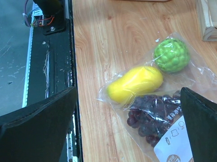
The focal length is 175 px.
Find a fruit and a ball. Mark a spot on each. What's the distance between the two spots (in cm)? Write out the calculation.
Fruit: pixel (135, 83), depth ≈ 34.7 cm
Ball: pixel (172, 54), depth ≈ 35.4 cm
Offset in the image plane ≈ 9.5 cm
Depth offset = 35.4 - 34.7 = 0.7 cm
Distance = √(offset in the image plane² + depth offset²) = √(9.5² + 0.7²) = 9.5 cm
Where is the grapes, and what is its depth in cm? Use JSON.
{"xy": [151, 115], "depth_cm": 29.8}
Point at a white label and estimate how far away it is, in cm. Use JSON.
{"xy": [176, 150], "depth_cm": 26.2}
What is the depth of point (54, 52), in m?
0.49
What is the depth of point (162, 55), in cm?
36.3
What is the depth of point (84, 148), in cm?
35.5
